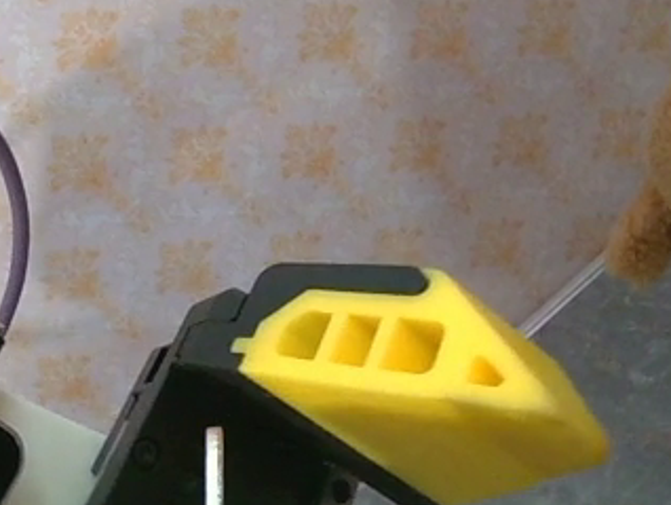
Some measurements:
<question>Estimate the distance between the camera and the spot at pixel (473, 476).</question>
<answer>15.6 centimeters</answer>
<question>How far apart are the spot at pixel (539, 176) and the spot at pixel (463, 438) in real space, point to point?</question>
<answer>64.8 centimeters</answer>
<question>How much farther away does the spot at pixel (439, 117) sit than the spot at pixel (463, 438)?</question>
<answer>57.6 centimeters</answer>
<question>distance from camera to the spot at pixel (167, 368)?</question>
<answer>16.7 centimeters</answer>
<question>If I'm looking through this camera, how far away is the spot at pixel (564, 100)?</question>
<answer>74.7 centimeters</answer>
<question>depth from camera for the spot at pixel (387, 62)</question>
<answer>68.8 centimeters</answer>
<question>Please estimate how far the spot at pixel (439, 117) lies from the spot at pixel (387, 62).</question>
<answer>6.8 centimeters</answer>
